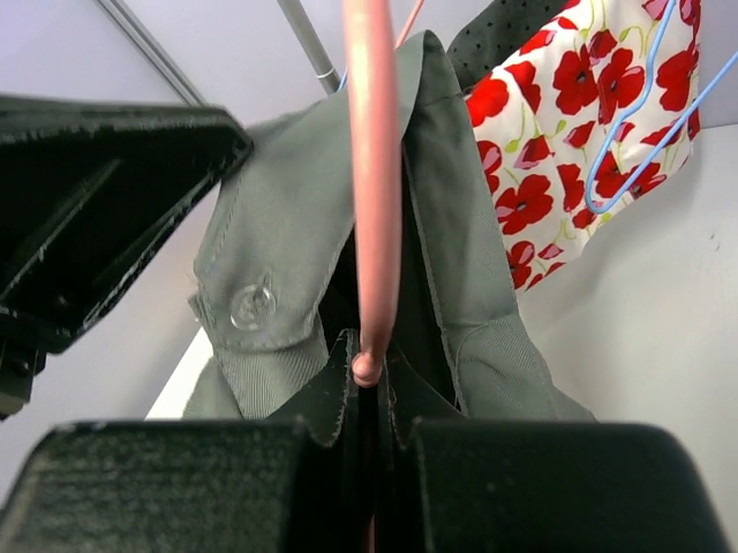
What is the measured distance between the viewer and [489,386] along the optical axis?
189mm

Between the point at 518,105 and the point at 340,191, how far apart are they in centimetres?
27.9

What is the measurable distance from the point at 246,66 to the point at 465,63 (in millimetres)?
573

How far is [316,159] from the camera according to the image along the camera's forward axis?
0.525ft

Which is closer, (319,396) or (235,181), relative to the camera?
(319,396)

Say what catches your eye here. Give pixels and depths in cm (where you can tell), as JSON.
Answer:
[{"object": "grey skirt", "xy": [461, 229], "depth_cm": 20.2}, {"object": "pink hanger", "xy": [371, 173]}]

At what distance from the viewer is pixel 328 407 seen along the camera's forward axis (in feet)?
0.275

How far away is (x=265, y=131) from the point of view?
158 mm

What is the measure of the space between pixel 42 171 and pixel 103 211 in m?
0.017

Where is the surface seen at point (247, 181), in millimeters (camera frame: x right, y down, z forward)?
(-43, -34, 154)

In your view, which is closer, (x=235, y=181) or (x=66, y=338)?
(x=66, y=338)

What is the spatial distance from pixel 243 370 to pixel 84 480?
5.27 inches

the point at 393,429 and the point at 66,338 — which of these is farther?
the point at 66,338

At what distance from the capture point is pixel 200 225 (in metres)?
0.993

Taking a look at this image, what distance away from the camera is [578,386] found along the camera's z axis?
514 mm

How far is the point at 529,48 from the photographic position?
37.6 centimetres

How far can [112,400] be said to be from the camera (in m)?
0.848

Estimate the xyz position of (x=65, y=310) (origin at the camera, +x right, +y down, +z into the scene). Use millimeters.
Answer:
(-91, 9, 132)
